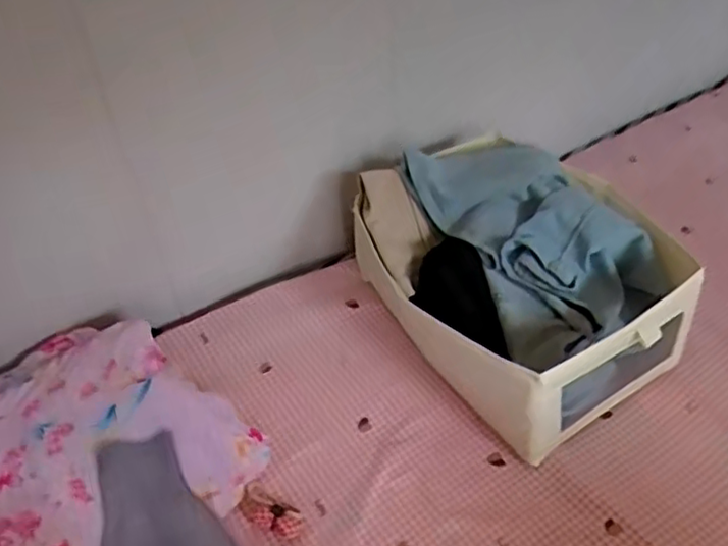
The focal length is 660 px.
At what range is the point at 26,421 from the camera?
747 millimetres

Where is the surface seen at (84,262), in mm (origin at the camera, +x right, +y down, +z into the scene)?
(-234, -9, 554)

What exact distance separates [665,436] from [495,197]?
1.214 feet

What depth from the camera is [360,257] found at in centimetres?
102.5

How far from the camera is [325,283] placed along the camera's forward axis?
38.84 inches

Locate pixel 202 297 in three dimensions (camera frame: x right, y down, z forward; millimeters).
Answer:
(-247, 38, 1013)

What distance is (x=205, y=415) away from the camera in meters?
0.758

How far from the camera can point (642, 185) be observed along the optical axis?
116.8 cm

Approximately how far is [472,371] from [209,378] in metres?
0.337

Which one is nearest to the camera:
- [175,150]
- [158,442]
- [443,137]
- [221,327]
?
[175,150]

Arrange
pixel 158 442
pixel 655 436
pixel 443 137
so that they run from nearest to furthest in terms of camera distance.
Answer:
pixel 158 442 < pixel 655 436 < pixel 443 137

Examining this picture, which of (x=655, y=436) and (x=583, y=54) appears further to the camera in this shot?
(x=583, y=54)

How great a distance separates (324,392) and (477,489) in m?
0.233

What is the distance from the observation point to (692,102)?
4.665 feet

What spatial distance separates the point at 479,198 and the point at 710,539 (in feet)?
1.641

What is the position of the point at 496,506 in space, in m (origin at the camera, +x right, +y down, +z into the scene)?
(0.150, 0.266, 0.751)

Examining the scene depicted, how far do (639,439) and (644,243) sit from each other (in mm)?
244

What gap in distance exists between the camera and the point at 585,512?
29.06 inches

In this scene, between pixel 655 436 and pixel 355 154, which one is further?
pixel 355 154

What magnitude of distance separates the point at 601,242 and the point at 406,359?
29.4cm

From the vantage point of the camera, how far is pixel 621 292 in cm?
85.4

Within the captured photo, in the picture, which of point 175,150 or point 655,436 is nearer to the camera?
point 175,150

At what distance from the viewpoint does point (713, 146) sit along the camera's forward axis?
127.2 centimetres
